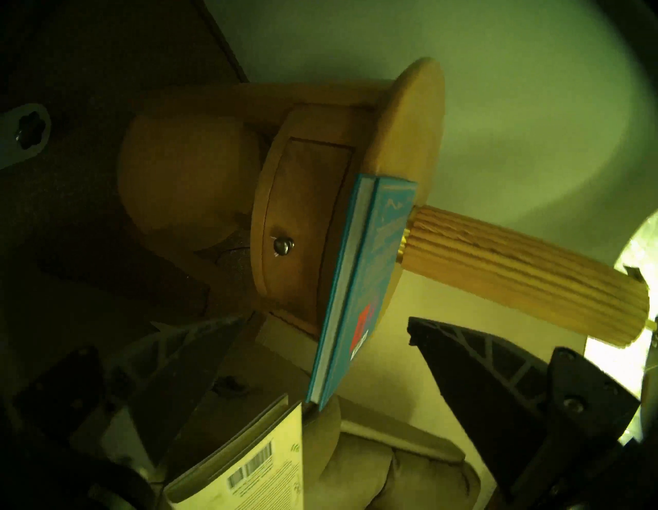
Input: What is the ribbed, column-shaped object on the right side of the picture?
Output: The base of a lamp.
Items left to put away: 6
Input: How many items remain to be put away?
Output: There are 6 items left to put away.
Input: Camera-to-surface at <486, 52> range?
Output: It's 38.4 centimetres away.
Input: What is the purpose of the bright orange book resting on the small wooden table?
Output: The book is teal, not orange.
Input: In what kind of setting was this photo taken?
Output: It was taken indoors, in a room with wooden and upholstered furniture.
